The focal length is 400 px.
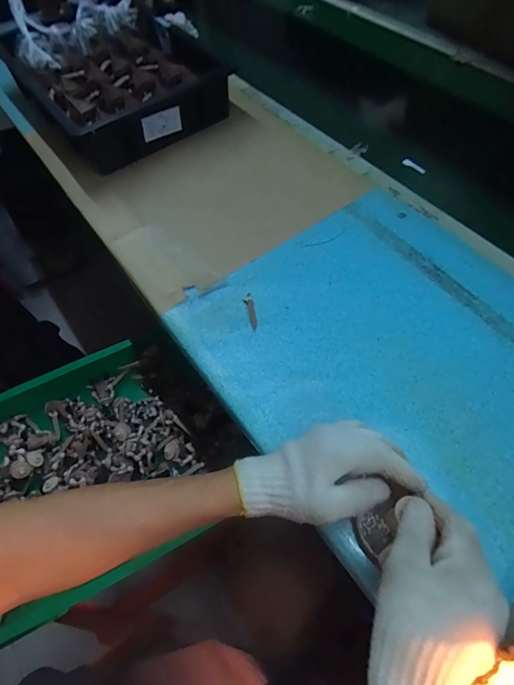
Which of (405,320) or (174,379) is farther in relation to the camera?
(174,379)

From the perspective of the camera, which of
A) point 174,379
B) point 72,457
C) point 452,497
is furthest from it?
point 174,379

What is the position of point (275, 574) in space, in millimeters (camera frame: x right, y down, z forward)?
(46, 573, 990)

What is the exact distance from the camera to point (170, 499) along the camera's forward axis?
1.178 feet

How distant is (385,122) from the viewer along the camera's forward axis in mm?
1380

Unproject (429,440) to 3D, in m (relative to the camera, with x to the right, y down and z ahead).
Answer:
(0.188, 0.106, 0.437)

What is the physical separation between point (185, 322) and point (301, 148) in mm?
395

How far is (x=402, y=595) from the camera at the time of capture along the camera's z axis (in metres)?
0.285

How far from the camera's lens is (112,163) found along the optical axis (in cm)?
71.9

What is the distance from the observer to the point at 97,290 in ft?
5.243

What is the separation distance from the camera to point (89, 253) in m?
1.479

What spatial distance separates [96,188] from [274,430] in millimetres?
522

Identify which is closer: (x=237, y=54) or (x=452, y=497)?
(x=452, y=497)

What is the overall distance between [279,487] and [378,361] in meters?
0.210

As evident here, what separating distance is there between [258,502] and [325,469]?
7.0cm

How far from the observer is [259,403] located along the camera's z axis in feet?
1.545

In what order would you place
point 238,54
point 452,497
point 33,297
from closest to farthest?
point 452,497, point 238,54, point 33,297

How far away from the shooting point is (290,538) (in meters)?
1.015

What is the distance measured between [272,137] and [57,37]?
52.1 cm

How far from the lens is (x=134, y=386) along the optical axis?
2.517ft

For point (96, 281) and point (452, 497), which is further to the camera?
point (96, 281)

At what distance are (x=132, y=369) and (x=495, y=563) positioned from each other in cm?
61.9

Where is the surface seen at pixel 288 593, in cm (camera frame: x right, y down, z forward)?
(7.7, 60.5, 96.8)
